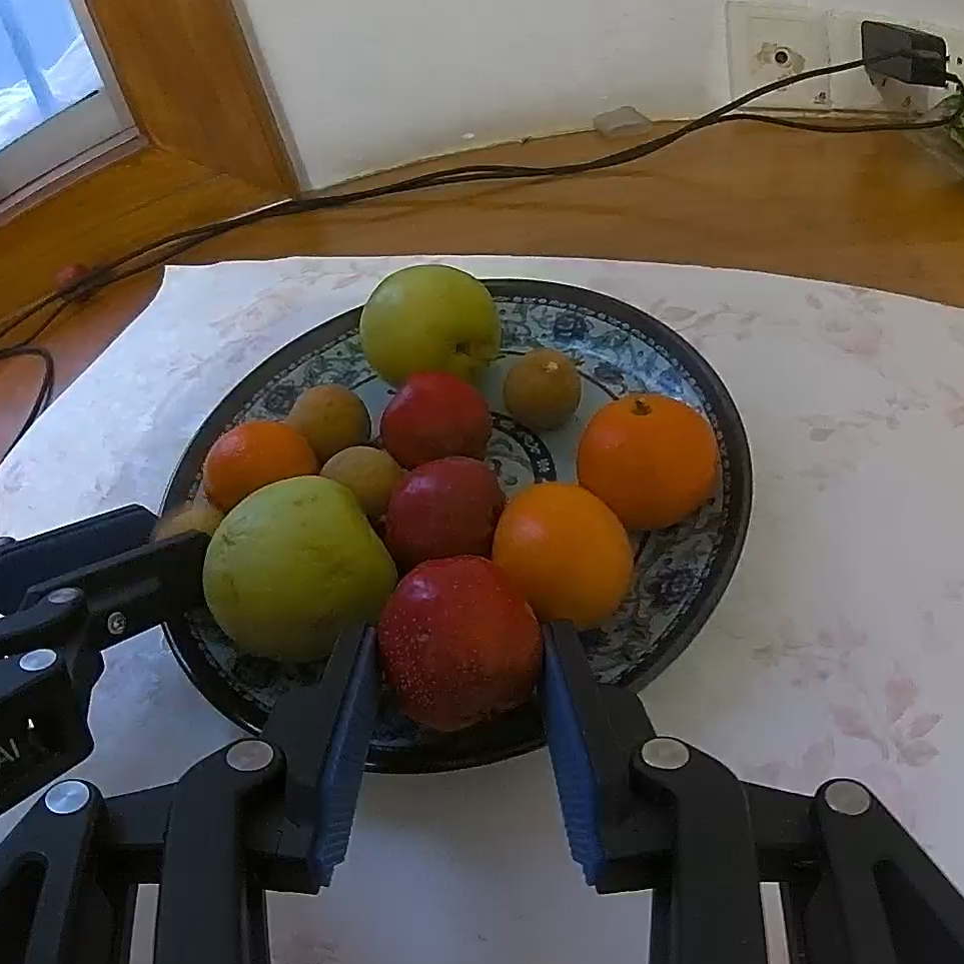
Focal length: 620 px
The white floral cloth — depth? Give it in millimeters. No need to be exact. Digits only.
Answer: 131
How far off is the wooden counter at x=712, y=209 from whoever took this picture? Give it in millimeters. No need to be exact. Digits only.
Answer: 289
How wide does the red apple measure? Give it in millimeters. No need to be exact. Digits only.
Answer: 30
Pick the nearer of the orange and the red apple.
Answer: red apple
